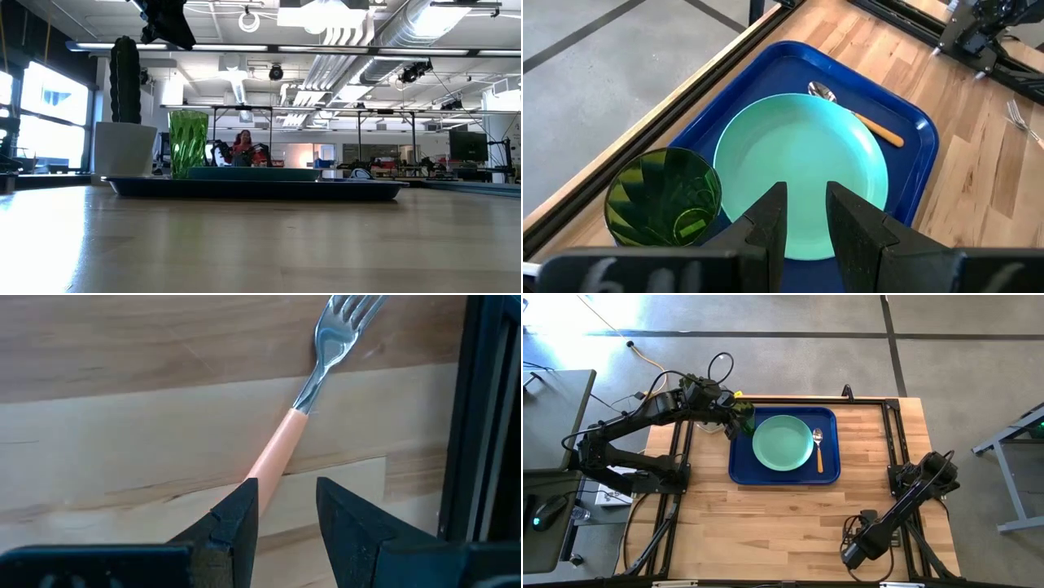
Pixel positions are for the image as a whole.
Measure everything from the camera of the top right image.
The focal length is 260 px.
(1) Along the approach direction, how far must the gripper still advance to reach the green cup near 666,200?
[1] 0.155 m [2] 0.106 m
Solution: [1] 0.155 m
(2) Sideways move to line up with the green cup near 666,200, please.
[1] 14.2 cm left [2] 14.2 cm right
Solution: [1] 14.2 cm left
